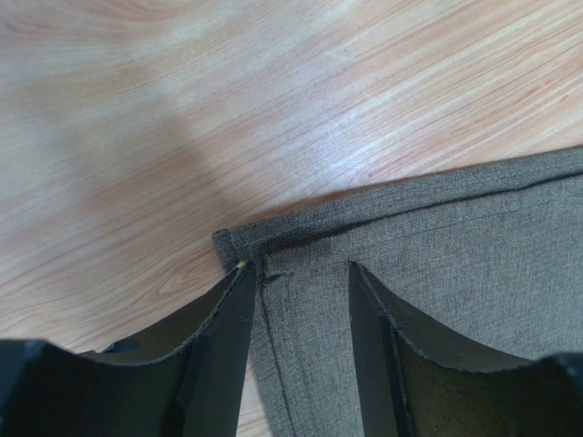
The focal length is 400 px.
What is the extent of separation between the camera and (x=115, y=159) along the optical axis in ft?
0.427

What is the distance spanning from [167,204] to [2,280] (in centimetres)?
5.9

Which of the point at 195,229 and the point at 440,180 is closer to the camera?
the point at 195,229

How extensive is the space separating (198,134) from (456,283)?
0.455 feet

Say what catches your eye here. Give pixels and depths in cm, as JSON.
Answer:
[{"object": "napkin", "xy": [503, 255], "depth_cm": 19.3}]

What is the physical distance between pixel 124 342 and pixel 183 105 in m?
0.081

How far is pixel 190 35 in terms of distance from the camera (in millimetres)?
125

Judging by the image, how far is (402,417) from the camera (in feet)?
0.215

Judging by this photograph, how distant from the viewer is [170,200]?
139mm

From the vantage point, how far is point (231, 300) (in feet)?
0.337

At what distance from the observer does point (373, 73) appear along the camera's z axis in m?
0.145

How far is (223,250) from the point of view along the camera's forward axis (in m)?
0.148

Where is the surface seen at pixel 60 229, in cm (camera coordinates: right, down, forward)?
(-7.6, 0.4, 13.2)

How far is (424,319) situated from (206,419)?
52mm

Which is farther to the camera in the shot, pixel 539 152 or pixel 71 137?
pixel 539 152

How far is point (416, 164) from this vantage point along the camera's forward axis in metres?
0.162

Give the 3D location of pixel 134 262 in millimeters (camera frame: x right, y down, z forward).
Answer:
(-56, 16, 142)

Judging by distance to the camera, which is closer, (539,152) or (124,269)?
(124,269)
